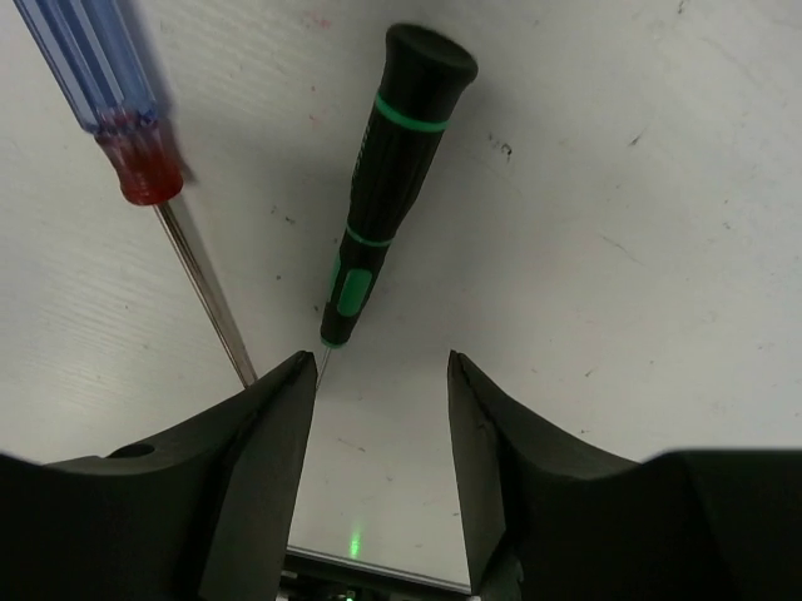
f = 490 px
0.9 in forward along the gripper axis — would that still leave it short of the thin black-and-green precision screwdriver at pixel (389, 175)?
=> no
